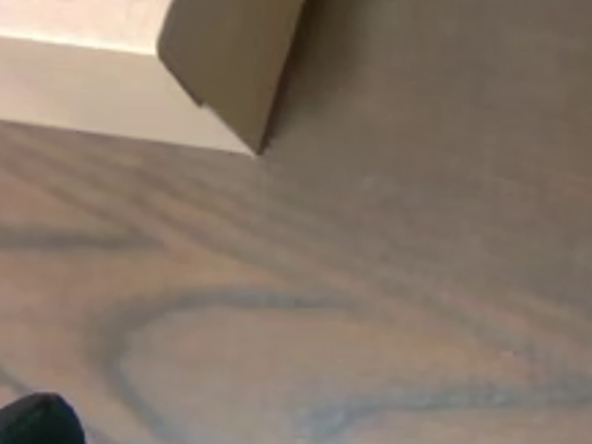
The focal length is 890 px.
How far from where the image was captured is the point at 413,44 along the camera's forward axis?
384 millimetres

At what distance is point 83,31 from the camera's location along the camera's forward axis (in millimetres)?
303

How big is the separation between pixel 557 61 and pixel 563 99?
0.73 inches

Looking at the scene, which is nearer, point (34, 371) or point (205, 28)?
point (205, 28)

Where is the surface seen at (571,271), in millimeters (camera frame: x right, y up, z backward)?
(107, -20, -335)

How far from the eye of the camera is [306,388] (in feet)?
1.164

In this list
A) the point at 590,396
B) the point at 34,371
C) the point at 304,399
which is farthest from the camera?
the point at 34,371

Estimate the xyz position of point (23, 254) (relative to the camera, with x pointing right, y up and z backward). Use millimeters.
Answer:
(-110, -12, -408)

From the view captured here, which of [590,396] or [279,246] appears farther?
[279,246]

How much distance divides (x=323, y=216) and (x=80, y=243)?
10.3cm

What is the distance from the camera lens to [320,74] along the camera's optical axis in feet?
1.289

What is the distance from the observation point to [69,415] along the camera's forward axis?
0.106 m

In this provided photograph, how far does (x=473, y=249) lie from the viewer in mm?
350

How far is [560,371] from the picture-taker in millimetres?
326

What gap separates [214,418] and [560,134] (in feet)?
0.577

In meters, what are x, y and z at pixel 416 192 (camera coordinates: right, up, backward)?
(0.050, 0.012, -0.364)

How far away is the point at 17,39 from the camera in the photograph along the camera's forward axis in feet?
1.023

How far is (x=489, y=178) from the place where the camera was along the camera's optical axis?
35.6cm

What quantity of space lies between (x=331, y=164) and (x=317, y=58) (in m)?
0.051

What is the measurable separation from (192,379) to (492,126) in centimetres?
15.6

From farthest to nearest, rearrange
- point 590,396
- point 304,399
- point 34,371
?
point 34,371 → point 304,399 → point 590,396

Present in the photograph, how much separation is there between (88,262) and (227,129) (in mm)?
87

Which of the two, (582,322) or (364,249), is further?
(364,249)
